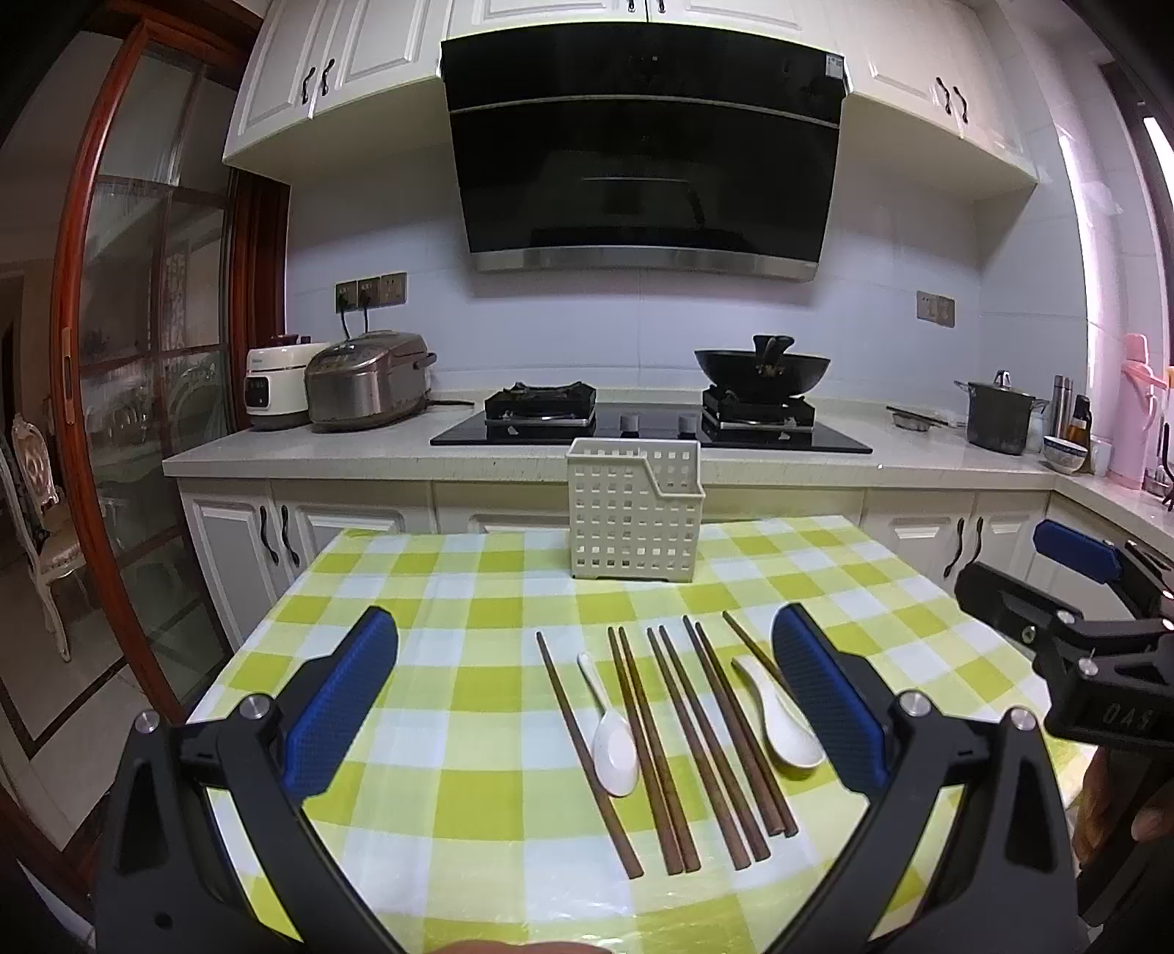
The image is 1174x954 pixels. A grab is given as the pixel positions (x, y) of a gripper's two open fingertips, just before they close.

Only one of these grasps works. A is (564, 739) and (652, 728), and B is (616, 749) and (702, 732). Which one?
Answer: A

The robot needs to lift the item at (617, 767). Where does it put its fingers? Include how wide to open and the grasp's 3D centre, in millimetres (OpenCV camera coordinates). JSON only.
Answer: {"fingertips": [[577, 757], [655, 756]], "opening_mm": 53, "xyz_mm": [21, 186, 267]}

